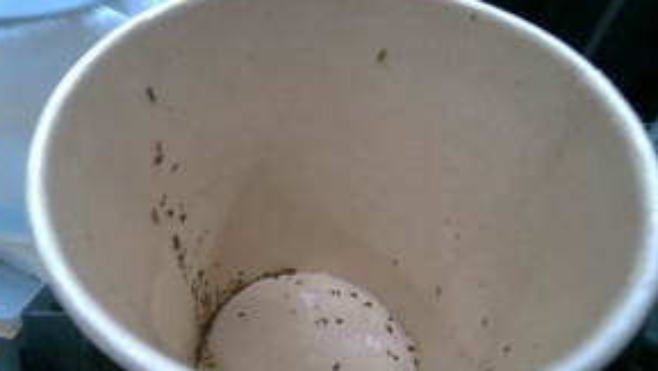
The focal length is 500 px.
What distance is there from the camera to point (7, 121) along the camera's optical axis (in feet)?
0.70

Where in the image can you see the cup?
(333, 237)

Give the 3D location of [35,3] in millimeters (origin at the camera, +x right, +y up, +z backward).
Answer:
(-121, 76, -195)

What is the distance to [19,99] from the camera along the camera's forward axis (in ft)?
0.69

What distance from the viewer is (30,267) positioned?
0.32 m

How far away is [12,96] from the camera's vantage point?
0.21m

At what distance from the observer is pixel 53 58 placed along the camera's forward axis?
0.681 feet

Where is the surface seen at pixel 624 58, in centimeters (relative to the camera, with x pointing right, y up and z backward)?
(104.1, 45.0, -191.9)

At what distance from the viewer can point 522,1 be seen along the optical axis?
1.89 metres

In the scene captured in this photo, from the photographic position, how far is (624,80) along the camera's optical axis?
1944mm

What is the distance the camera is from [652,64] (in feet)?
6.04
